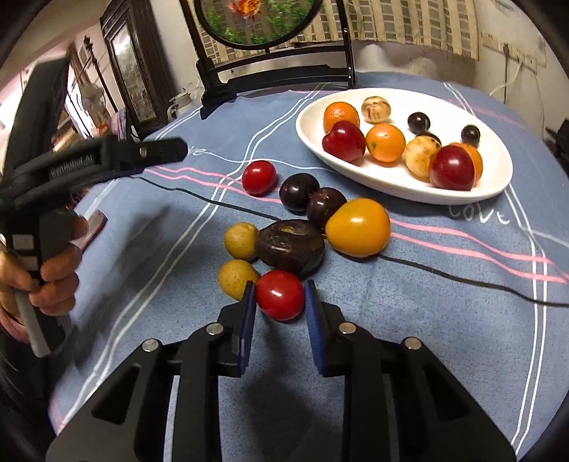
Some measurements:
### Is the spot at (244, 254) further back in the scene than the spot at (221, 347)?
yes

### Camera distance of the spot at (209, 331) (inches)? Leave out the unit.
3.0

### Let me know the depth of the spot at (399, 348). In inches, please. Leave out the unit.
2.7

